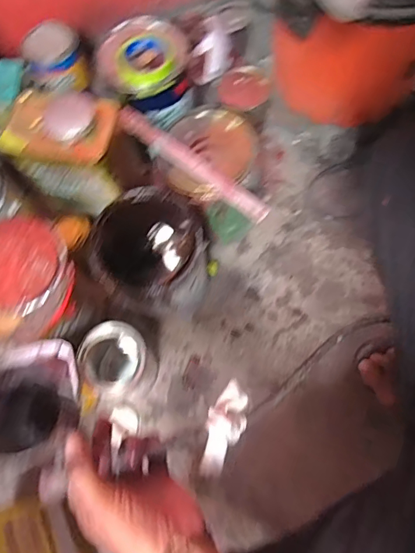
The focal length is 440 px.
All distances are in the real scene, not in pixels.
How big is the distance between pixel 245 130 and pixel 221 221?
157mm

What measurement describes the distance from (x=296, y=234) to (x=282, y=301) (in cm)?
13.9

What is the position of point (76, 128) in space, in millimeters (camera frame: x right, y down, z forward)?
(-190, -215, 645)

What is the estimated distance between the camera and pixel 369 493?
0.43 meters

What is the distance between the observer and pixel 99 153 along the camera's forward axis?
0.65m

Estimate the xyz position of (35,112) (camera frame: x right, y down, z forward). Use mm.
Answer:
(-259, -249, 672)

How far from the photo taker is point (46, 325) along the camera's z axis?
617 millimetres

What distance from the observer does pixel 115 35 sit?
0.75m

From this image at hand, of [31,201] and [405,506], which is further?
[31,201]

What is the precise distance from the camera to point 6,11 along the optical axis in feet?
2.76

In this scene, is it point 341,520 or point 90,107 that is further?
point 90,107

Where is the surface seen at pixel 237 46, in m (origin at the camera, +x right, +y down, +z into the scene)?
(0.061, -0.466, 0.902)

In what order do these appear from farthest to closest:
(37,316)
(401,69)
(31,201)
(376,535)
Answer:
(31,201) → (401,69) → (37,316) → (376,535)

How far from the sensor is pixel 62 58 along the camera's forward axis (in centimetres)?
83.7

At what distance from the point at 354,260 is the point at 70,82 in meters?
0.66

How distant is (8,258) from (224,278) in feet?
1.24

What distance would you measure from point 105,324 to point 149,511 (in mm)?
351

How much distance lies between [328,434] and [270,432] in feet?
0.32

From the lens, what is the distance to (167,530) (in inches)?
14.30

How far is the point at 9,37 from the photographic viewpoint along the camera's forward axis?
0.88 metres

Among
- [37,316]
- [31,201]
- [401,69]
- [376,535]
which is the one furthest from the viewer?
[31,201]

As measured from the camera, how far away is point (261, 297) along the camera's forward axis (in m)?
0.82

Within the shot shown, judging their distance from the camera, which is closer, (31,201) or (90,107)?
(90,107)
